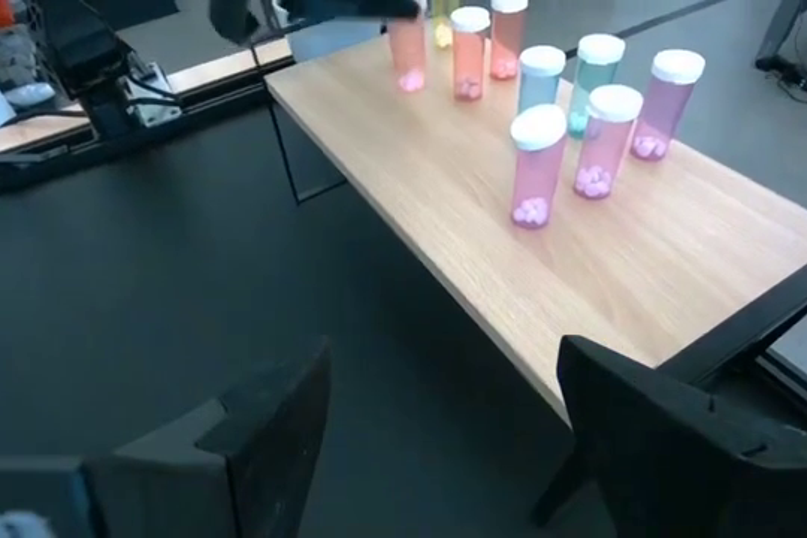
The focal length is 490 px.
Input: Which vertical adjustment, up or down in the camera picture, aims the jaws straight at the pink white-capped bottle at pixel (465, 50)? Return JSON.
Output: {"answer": "up"}
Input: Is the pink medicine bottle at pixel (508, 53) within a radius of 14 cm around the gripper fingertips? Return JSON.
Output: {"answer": false}
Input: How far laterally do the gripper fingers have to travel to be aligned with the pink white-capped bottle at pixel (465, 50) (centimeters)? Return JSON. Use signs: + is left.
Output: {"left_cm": -3.9}
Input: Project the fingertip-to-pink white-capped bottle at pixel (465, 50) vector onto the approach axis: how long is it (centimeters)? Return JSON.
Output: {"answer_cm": 28.8}
